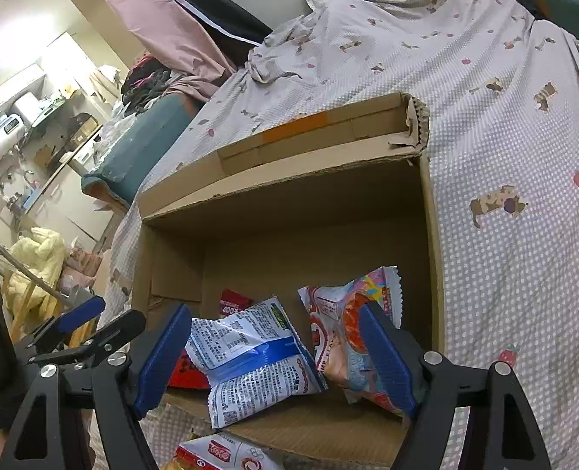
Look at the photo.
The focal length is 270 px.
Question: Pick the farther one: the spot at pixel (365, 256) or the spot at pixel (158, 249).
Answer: The spot at pixel (158, 249)

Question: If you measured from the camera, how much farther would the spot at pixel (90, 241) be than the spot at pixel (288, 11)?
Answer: 97.9cm

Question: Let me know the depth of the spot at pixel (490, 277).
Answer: 19.2cm

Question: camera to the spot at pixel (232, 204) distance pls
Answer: 21.8cm

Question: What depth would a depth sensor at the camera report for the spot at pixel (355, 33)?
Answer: 68.2cm

